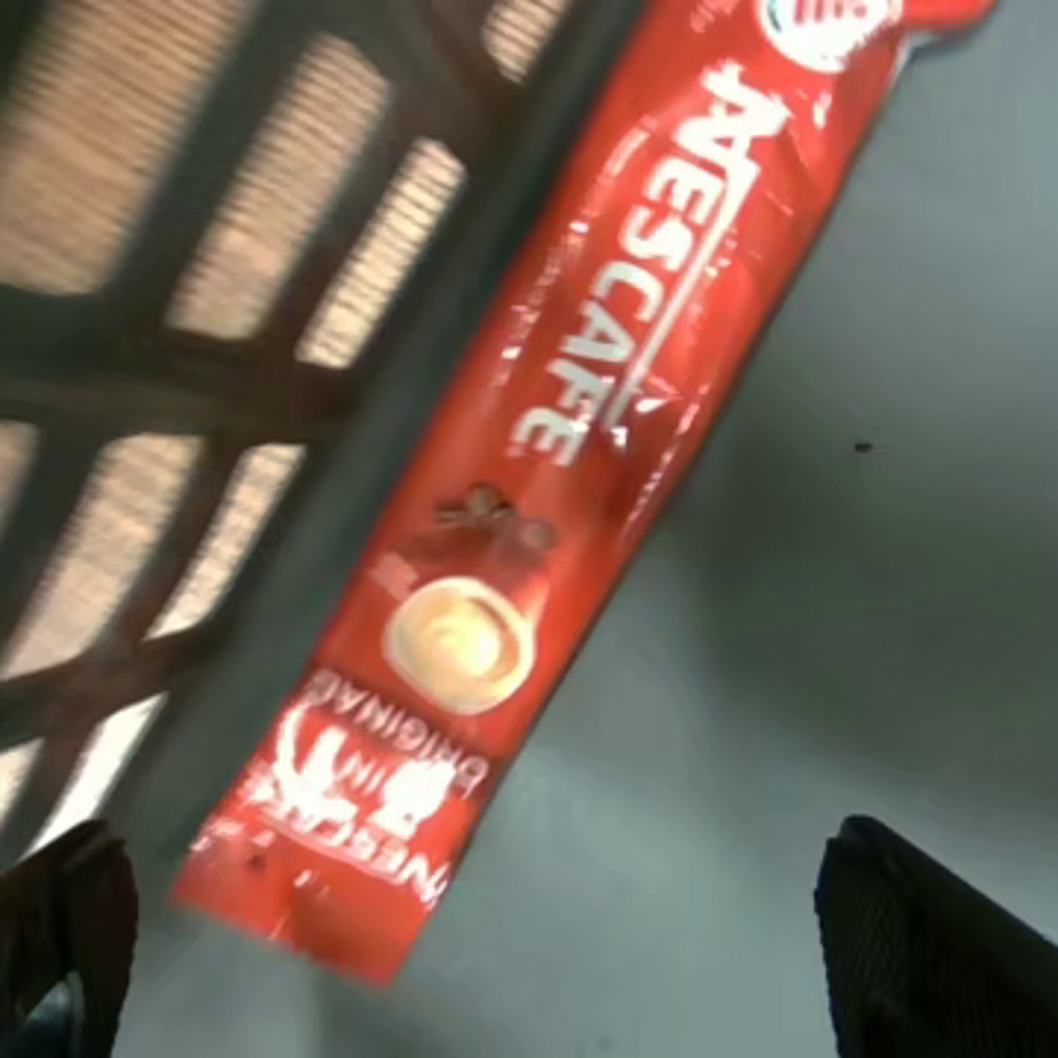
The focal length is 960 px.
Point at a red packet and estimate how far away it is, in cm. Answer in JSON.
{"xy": [750, 83], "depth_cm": 10.5}
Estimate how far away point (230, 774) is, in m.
0.132
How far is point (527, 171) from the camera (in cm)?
11.3
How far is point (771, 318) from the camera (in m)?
0.117
